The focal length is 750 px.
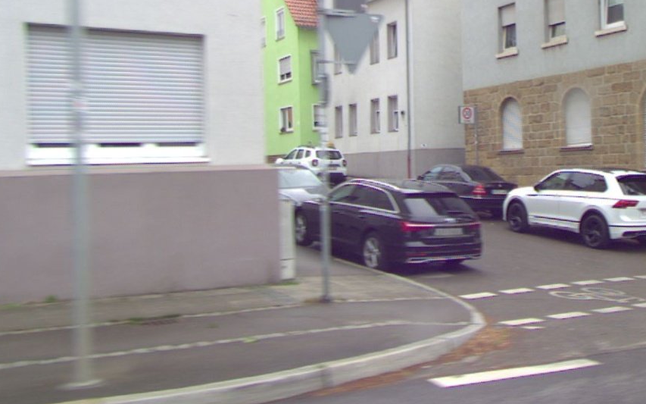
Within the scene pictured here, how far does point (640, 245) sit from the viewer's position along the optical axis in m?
15.2

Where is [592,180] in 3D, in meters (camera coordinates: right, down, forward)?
(5.83, -0.44, 15.55)

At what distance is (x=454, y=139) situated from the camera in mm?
30592

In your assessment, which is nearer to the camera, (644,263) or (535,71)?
(644,263)

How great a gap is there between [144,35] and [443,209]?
531 cm

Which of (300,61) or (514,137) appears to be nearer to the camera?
(514,137)

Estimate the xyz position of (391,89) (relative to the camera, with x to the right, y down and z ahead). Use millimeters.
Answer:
(2877, -4569, 31158)

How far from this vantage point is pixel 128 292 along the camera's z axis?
9843mm

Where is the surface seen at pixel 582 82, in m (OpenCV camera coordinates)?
(7.59, -3.37, 20.94)

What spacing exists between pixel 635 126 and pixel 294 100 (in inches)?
967

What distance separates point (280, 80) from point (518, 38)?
2147 centimetres

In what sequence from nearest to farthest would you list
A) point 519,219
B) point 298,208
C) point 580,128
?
point 298,208, point 519,219, point 580,128

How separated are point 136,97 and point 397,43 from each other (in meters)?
21.6

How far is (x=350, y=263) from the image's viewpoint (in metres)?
12.5

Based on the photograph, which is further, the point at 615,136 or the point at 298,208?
the point at 615,136

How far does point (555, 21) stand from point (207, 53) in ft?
50.1

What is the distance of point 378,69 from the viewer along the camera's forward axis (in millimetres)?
32044

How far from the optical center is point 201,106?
1057cm

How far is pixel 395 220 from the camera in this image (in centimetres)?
1228

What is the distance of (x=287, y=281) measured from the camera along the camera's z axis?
10.5 meters

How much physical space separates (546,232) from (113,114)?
10.5m

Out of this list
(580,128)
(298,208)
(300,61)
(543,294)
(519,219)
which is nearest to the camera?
(543,294)

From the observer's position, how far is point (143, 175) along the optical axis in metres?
10.0
